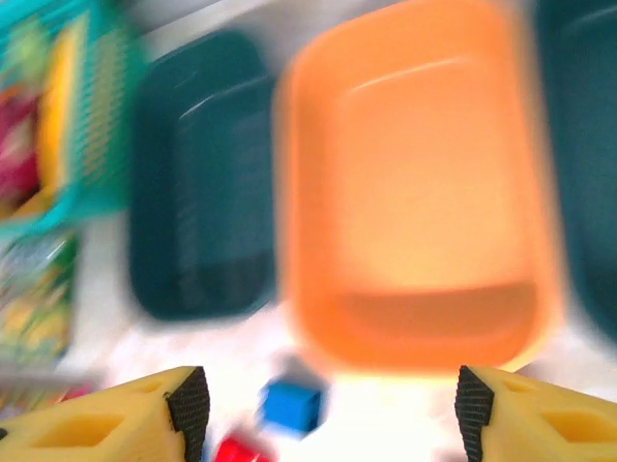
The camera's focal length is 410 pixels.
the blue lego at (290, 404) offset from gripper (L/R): 1.2 in to the left
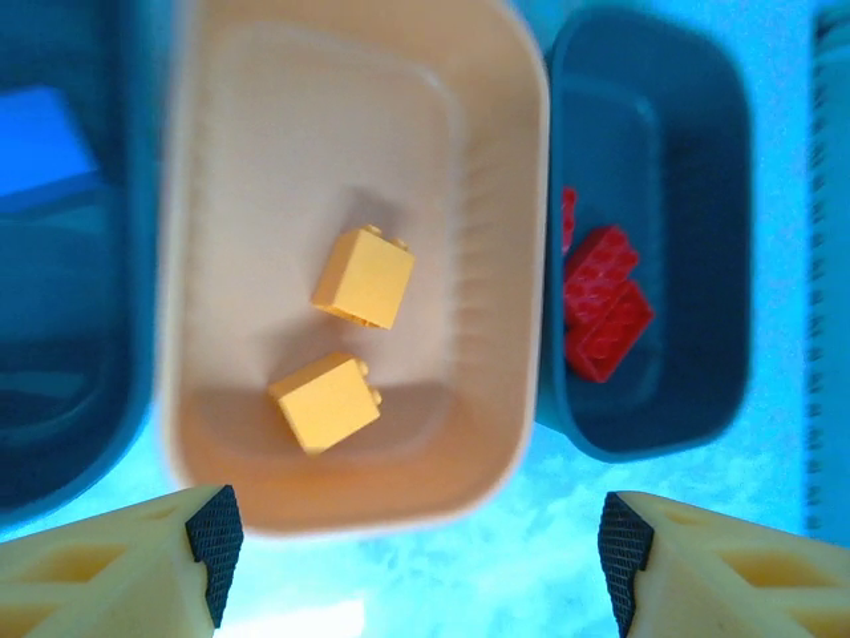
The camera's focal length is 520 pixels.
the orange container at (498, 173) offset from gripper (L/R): 1.6 in to the right
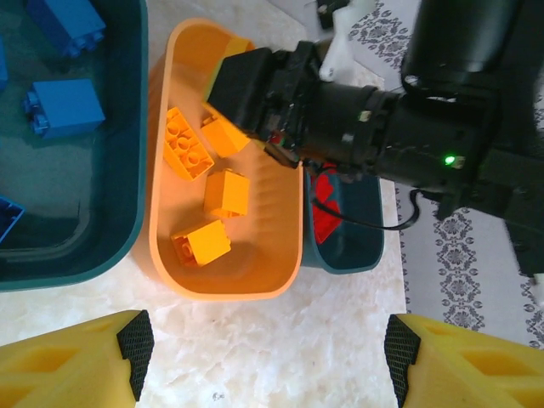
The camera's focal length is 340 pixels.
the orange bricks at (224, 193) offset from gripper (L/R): 1.7 in to the left
